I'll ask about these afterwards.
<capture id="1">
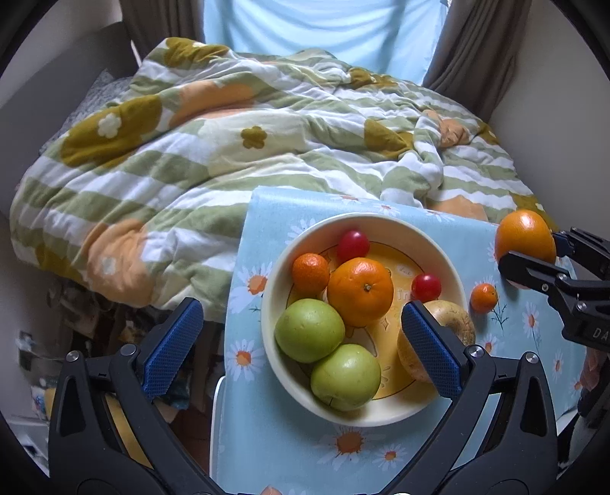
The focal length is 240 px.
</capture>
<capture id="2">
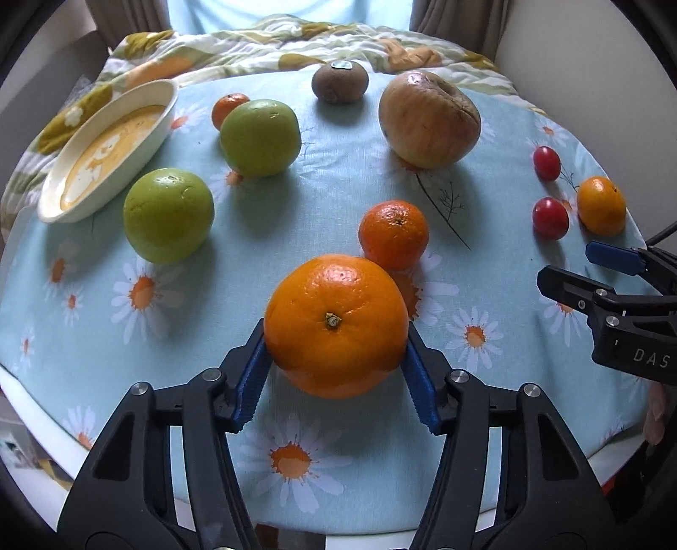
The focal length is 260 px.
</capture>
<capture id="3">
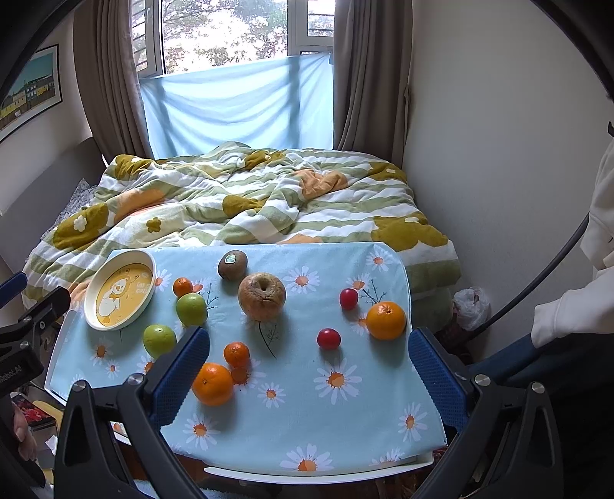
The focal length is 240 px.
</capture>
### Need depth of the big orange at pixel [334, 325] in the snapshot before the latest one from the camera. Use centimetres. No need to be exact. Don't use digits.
nine centimetres

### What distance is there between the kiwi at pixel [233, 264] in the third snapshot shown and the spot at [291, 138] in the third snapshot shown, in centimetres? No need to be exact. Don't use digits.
one hundred thirty-five centimetres

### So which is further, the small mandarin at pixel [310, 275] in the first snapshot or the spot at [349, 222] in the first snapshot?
the spot at [349, 222] in the first snapshot

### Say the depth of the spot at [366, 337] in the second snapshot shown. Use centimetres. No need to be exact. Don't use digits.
nine centimetres

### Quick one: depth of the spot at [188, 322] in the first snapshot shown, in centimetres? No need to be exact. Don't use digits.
nine centimetres

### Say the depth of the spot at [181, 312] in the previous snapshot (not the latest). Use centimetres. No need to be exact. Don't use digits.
thirteen centimetres

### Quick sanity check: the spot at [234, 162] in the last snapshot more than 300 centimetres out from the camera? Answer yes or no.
no

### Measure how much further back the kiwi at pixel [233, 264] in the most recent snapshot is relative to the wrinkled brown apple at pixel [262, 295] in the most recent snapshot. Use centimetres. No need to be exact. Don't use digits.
seven centimetres

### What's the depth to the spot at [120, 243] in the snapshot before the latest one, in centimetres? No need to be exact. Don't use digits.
fifteen centimetres

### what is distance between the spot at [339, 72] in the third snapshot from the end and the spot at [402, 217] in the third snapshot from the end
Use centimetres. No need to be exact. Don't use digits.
eighty-three centimetres

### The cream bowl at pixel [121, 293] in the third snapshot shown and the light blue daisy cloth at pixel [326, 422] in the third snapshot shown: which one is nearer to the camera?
the light blue daisy cloth

